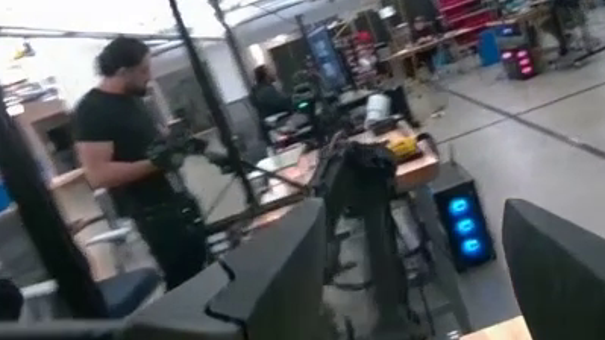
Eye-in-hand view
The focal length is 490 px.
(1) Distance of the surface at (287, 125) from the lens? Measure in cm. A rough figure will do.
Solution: It's 300 cm away.
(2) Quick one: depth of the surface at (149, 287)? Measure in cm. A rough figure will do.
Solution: It's about 285 cm away.
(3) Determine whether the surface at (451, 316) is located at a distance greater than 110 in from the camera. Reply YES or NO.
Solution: NO
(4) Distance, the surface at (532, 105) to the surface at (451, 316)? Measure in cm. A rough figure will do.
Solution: I'd say 338 cm.
